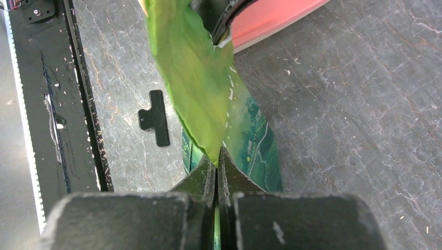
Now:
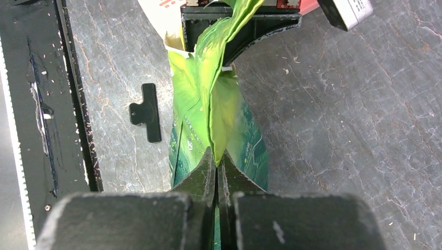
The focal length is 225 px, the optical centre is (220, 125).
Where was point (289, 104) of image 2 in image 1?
[292, 104]
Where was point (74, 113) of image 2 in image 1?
[86, 122]
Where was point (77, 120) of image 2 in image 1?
[88, 128]
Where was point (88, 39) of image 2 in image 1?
[98, 52]
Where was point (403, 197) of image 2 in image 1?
[412, 189]
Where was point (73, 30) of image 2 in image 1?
[83, 44]
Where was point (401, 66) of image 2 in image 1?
[399, 62]
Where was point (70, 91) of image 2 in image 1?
[81, 101]
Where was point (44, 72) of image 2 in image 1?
[57, 84]
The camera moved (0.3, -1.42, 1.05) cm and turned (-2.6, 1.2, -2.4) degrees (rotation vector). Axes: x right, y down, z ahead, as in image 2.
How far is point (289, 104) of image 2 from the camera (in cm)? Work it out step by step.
In image 1: (292, 104)
Lens distortion: small
Corrected for the turn = (292, 104) rotated by (2.6, -1.2, 2.4) degrees = (288, 97)
Shift in y = 97 - 104 = -7 px, too small to triangulate
Depth ≈ 36.3 cm
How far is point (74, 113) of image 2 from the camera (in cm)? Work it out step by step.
In image 1: (86, 122)
Lens distortion: small
Corrected for the turn = (86, 122) rotated by (2.6, -1.2, 2.4) degrees = (80, 106)
Shift in y = 106 - 113 = -7 px, too small to triangulate
Depth ≈ 40.0 cm
